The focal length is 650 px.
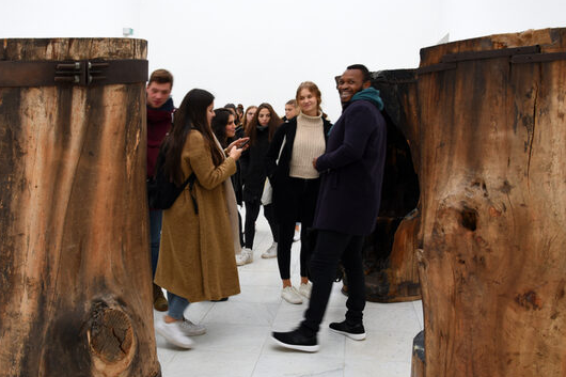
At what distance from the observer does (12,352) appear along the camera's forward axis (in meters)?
2.31

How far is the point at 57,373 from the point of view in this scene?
2.33 metres

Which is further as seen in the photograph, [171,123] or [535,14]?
[535,14]

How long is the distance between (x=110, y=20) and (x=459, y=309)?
935cm

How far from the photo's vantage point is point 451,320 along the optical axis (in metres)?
2.10

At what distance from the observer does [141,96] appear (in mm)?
2619

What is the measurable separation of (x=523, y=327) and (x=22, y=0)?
724cm

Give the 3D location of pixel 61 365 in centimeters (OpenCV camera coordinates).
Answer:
(-82, 66, 233)

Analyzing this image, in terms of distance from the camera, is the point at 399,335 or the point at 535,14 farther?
the point at 535,14

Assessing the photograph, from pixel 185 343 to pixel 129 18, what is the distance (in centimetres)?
855

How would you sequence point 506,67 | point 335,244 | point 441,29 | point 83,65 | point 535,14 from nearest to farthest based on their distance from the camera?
point 506,67, point 83,65, point 335,244, point 535,14, point 441,29

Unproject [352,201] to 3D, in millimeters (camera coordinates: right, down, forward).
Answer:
(376, 70, 3516)

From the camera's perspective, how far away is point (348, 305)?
3907mm

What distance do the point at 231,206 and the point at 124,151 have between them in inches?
57.4

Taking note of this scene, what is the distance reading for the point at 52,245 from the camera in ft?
7.58

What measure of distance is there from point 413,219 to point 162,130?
1849 millimetres

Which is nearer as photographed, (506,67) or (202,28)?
(506,67)

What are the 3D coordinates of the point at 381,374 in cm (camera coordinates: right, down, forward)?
(51, 95, 332)

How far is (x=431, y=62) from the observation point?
6.97ft

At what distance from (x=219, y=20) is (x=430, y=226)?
9727 mm

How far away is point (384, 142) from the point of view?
11.9 ft

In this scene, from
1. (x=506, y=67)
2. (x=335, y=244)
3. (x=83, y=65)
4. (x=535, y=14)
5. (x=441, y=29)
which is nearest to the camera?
(x=506, y=67)

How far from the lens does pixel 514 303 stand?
1.94 metres
